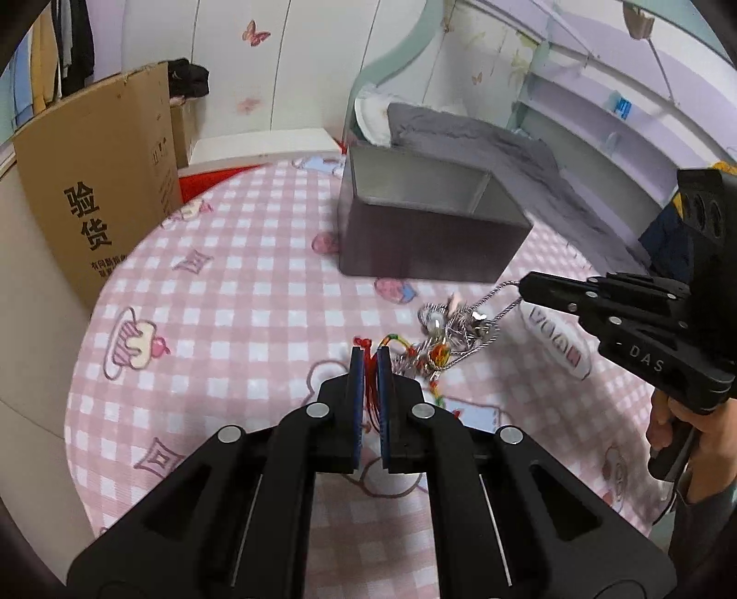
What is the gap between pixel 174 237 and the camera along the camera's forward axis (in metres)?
0.20

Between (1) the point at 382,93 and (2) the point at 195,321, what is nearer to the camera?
(2) the point at 195,321

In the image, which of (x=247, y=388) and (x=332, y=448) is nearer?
(x=332, y=448)

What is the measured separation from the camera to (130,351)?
5.10 inches

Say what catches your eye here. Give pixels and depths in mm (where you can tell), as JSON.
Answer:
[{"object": "silver chain", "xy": [495, 300]}, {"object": "pink checked worktop", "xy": [240, 295], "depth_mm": 178}]

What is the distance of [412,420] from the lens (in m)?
0.08

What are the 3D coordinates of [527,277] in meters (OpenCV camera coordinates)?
(0.097, -0.004, 0.157)

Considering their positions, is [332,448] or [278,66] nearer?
[332,448]

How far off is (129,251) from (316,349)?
0.80 meters

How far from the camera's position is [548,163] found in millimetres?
1303

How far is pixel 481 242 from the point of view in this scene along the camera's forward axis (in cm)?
19.8

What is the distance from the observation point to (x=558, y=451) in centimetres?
14.0

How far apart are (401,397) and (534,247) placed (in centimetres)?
29.8

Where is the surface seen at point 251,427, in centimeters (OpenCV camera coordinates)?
(-6.2, 7.5, 12.6)

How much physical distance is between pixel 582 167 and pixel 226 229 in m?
1.81

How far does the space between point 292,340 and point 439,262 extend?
119 mm

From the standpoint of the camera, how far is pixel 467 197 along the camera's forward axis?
27.3 cm

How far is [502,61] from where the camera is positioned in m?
1.19
